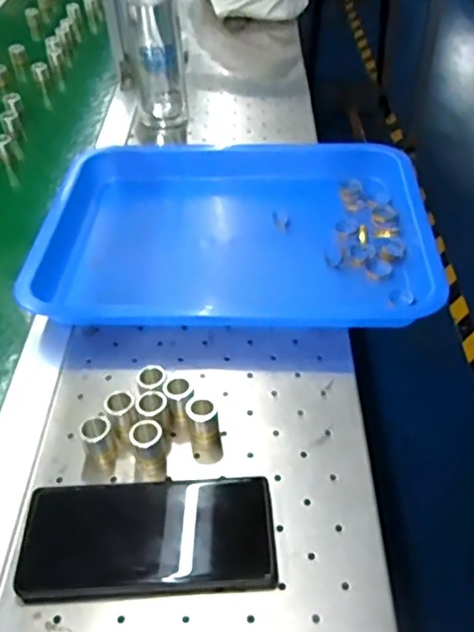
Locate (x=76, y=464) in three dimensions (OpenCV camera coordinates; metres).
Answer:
(-0.119, 0.111, 0.467)

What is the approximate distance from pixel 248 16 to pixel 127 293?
0.734 m

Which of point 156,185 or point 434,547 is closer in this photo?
point 156,185

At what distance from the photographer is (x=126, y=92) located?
951 millimetres

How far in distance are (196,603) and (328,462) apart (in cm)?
13.6

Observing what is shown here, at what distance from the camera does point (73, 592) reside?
38.6 cm

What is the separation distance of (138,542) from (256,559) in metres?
0.077

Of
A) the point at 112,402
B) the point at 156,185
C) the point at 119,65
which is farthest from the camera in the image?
the point at 119,65

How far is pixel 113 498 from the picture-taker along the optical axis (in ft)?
1.380

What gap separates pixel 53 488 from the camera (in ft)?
1.415

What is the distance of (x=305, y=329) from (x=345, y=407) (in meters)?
0.086

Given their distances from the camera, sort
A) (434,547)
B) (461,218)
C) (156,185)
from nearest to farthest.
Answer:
(156,185) < (434,547) < (461,218)

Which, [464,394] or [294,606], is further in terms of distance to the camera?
[464,394]

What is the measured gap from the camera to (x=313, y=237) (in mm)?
648

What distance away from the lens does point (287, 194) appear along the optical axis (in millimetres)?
715

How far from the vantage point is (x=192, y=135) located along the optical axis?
84.0cm

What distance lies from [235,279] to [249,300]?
4.2cm

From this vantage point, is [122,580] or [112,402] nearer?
[122,580]

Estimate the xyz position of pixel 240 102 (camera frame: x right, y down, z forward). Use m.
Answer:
(0.005, -0.293, 0.878)

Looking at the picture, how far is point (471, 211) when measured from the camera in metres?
2.026

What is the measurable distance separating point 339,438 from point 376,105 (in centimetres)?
197.1

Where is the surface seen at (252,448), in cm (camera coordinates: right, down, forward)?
(1.1, 9.8, 46.3)

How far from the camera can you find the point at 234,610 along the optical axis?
378mm
